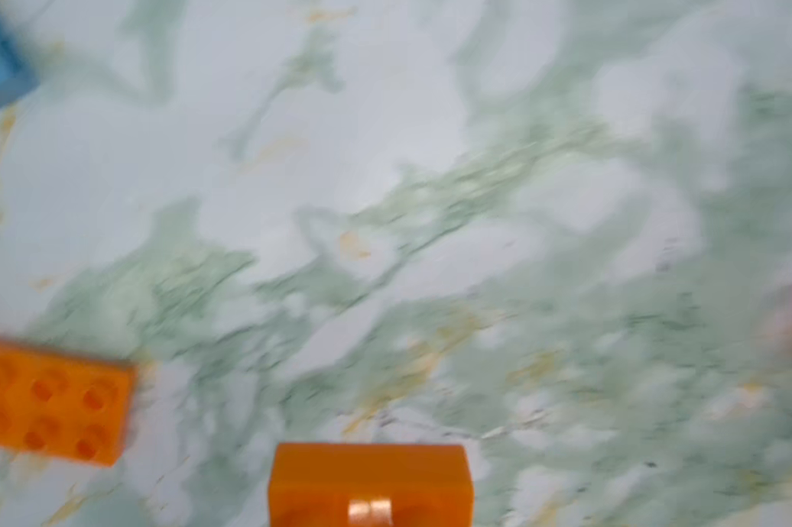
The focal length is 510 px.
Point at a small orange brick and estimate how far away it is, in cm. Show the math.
Location: (15, 397)
Opposite edges: (13, 449), (32, 348)
Size in the image = √((32 - 13)² + (449 - 348)²) = 103 px
Physical size ≈ 3.3 cm
Distance from the camera = focal length × physical size / size in the image = 510 × 3.3 / 103 = 16.3 cm
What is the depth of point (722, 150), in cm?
18.9
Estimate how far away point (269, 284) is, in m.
0.181
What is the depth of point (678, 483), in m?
0.207
